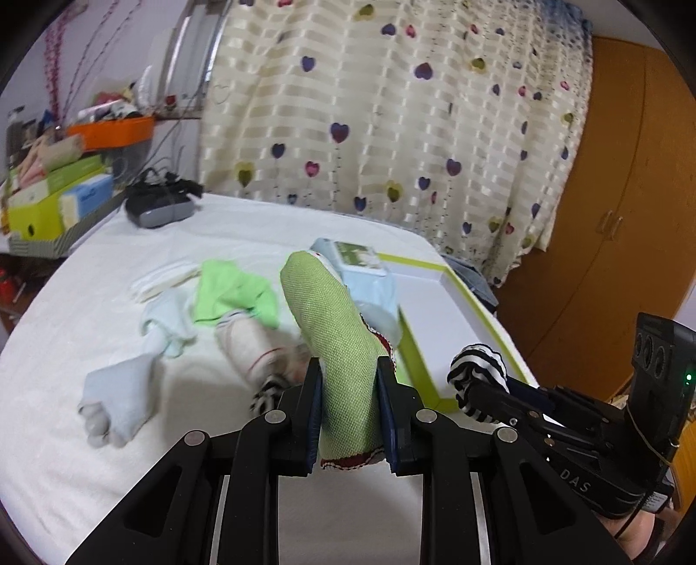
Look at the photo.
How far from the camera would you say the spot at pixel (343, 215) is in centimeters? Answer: 64.1
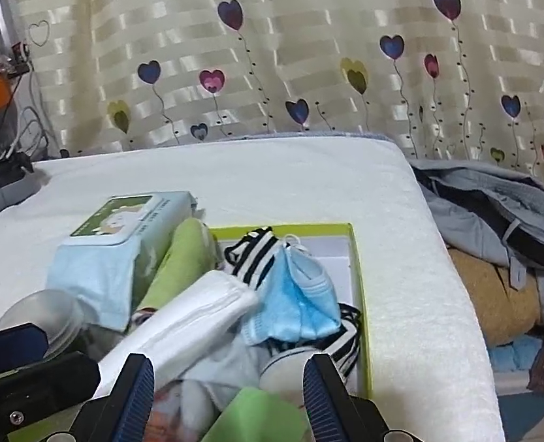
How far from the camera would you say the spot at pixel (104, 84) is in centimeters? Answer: 73.0
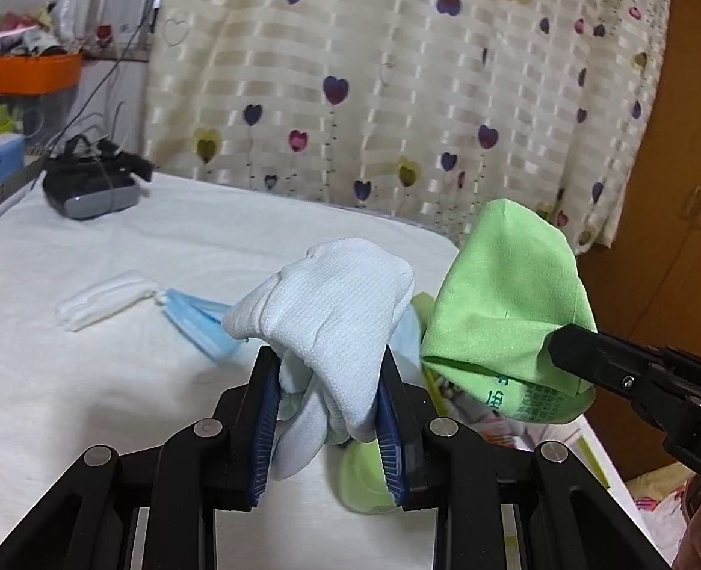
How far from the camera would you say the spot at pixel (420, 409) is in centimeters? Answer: 8.9
